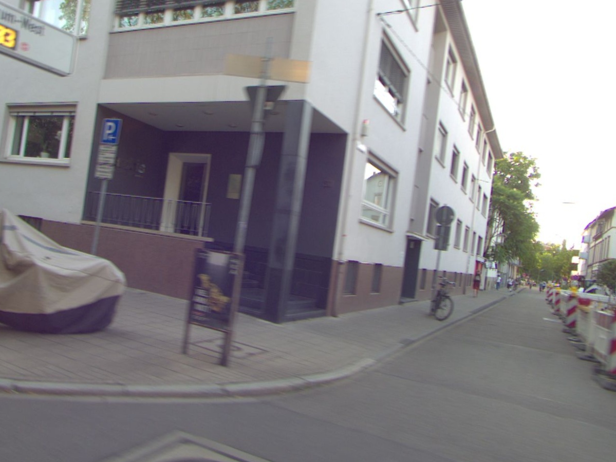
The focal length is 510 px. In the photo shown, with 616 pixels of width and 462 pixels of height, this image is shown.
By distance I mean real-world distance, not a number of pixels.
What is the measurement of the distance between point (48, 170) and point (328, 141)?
695 cm

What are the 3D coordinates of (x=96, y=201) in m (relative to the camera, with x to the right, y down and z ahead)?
(-5.07, -0.69, 11.68)

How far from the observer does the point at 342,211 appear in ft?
38.9

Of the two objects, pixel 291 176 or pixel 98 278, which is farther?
pixel 291 176

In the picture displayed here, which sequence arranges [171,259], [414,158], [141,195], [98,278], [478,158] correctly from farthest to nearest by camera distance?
1. [478,158]
2. [414,158]
3. [141,195]
4. [171,259]
5. [98,278]

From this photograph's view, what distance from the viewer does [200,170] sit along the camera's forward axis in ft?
51.6

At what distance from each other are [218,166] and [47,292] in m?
7.94

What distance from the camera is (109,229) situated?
11039 millimetres

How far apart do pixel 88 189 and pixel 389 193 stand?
9.03 metres

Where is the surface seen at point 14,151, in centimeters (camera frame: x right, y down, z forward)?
(-811, -211, 1317)

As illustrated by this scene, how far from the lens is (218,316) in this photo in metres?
5.83

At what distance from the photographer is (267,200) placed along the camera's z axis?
40.8ft

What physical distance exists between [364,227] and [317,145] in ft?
8.57

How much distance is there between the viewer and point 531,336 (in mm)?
15347

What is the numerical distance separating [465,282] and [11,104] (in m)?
28.4

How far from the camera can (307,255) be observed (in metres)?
11.9

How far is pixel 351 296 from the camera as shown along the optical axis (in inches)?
523

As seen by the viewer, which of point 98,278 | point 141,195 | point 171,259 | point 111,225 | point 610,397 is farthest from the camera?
point 141,195

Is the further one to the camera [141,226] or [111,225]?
[141,226]

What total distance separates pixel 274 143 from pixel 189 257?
381cm

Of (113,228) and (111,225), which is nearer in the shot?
(113,228)

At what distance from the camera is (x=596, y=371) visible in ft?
31.8

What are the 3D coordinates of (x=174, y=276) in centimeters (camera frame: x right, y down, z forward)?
(-276, 90, 1027)
